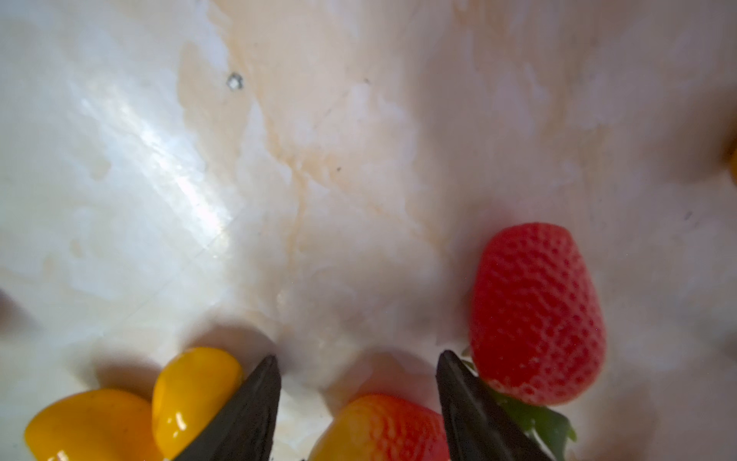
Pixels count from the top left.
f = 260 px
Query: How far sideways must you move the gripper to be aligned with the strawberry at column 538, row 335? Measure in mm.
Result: 47 mm to the right.
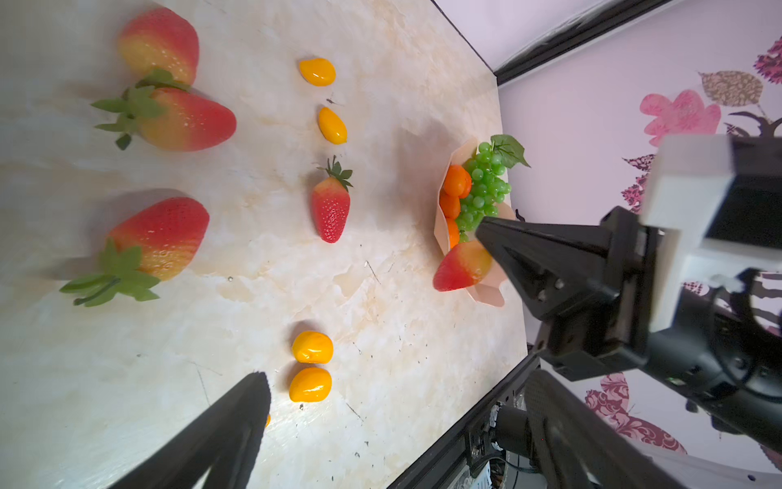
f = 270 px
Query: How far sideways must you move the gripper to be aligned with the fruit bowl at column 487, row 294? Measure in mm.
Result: 151 mm to the right.
